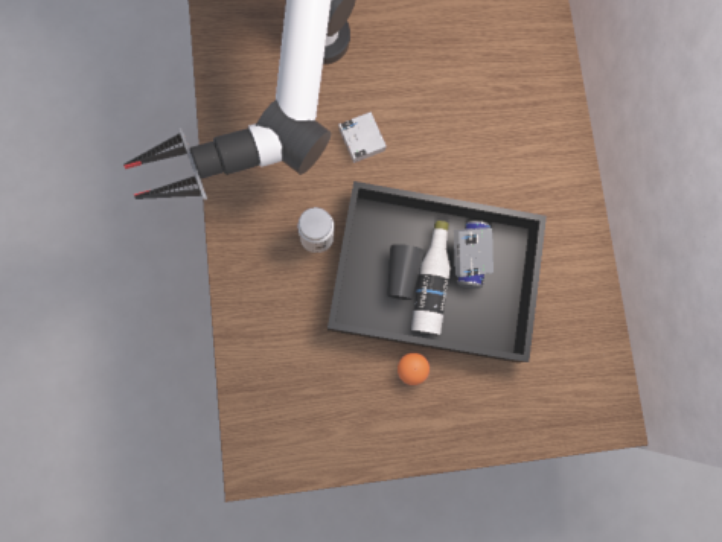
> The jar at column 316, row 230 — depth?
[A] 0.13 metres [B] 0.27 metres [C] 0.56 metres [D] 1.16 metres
D
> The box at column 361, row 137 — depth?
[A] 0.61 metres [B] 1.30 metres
B
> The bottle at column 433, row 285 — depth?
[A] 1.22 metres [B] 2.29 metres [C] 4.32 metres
A
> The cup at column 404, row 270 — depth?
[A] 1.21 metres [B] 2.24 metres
A
